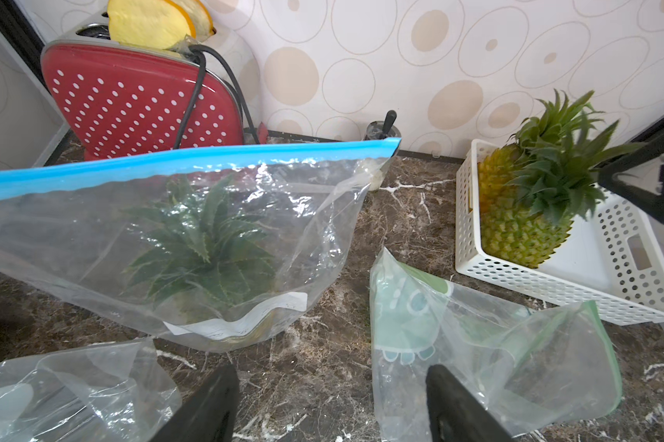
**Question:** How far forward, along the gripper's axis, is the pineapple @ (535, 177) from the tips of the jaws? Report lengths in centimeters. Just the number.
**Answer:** 32.1

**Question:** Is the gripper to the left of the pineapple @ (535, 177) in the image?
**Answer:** Yes.

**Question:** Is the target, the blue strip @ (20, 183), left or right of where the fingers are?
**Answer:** left

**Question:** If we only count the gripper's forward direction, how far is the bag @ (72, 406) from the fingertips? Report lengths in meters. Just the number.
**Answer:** 0.073

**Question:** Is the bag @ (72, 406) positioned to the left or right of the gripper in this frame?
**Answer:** left

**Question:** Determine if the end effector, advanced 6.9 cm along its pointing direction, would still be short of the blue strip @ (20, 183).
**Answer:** No.

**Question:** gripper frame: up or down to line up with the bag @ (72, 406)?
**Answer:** down

